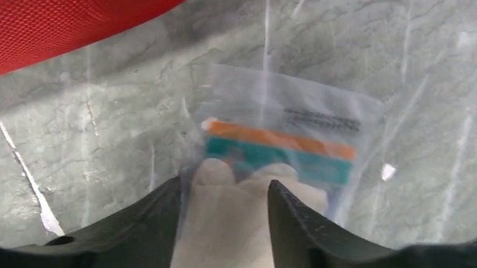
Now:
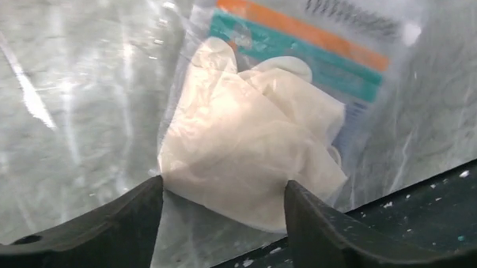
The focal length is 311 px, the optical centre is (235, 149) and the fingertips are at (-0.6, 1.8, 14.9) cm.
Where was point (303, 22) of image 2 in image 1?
[283, 134]
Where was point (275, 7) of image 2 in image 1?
[260, 126]
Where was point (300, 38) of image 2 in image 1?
[283, 147]
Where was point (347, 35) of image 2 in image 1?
[320, 137]
